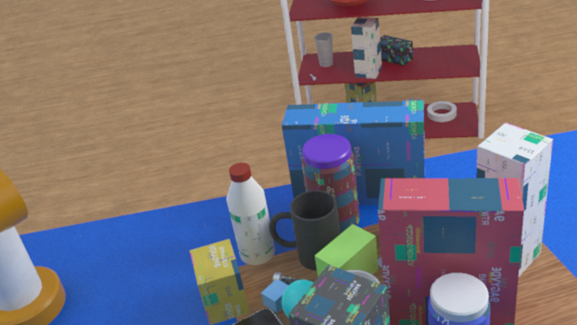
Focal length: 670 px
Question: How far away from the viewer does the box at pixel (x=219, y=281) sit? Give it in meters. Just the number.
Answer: 0.890

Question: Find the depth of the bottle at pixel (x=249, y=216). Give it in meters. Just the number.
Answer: 0.957

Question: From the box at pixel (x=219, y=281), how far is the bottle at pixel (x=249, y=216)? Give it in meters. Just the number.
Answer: 0.110

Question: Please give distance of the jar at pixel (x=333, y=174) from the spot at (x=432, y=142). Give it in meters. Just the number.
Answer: 1.550

